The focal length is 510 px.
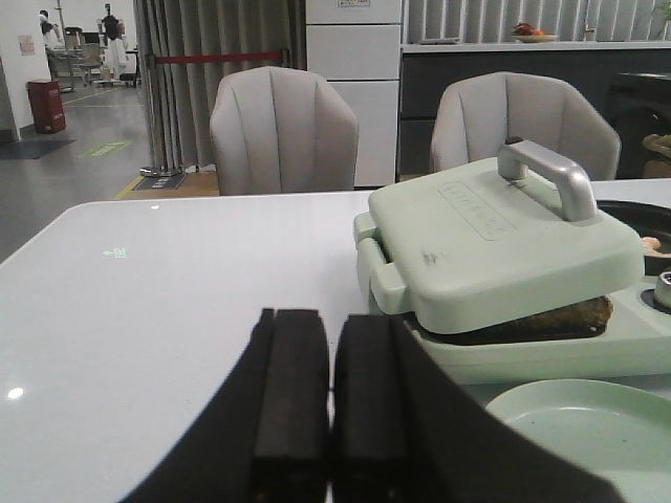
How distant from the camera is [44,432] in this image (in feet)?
1.21

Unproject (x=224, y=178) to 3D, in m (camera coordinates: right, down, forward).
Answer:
(-0.351, -0.156, 1.618)

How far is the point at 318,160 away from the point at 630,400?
1.46 metres

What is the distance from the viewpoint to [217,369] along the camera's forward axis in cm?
43.5

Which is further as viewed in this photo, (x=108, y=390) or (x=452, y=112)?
(x=452, y=112)

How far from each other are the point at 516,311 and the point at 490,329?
1.22 inches

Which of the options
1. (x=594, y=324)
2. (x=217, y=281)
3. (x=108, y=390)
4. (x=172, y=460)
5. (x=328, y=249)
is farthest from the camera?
(x=328, y=249)

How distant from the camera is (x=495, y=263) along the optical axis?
368 mm

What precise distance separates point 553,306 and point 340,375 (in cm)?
30.1

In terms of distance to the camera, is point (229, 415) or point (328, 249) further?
point (328, 249)

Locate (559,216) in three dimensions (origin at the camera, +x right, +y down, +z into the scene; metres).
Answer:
(0.173, -0.009, 0.401)

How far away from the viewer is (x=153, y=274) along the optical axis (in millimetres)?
610

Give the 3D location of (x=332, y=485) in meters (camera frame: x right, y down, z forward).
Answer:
(-0.001, 0.042, 0.084)

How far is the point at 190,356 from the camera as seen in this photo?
0.45 meters

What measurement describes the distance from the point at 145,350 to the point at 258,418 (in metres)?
0.42

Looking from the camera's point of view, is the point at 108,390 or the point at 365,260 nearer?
the point at 108,390

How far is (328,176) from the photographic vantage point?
69.32 inches

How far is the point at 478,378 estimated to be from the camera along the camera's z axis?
14.68 inches

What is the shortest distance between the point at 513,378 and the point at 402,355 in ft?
1.04

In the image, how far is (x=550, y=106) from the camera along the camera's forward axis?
1380 mm

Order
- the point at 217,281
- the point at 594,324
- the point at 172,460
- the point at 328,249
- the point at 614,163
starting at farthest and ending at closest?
the point at 614,163 → the point at 328,249 → the point at 217,281 → the point at 594,324 → the point at 172,460

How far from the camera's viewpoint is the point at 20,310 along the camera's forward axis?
533mm

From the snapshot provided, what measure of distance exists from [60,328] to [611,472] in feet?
1.56
